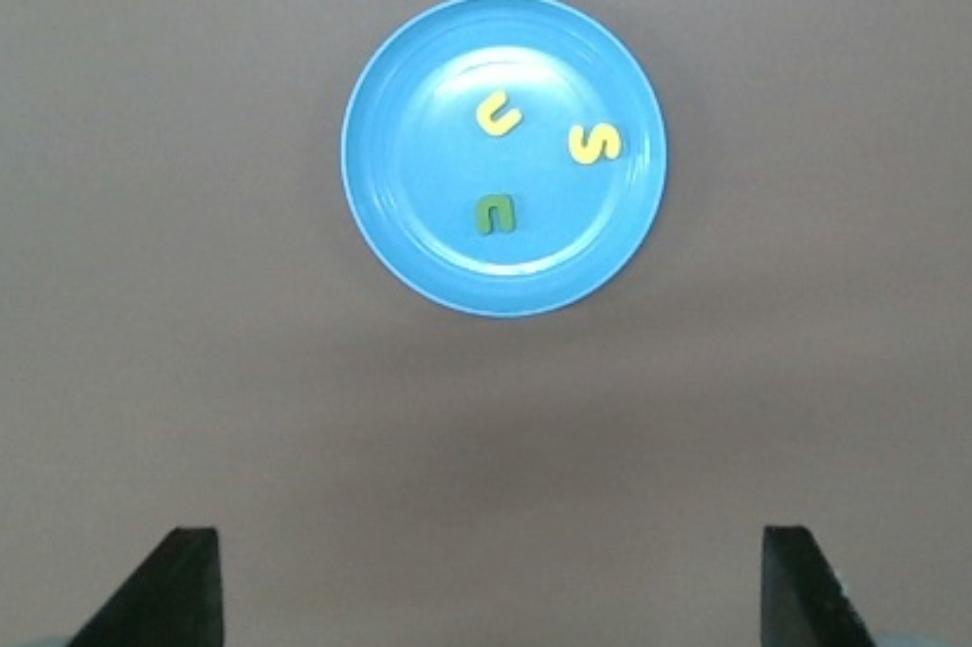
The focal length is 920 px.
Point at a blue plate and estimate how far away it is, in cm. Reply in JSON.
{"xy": [506, 131], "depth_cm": 57.2}
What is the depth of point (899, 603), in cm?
61.1
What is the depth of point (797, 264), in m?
0.59
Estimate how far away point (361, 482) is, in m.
0.60
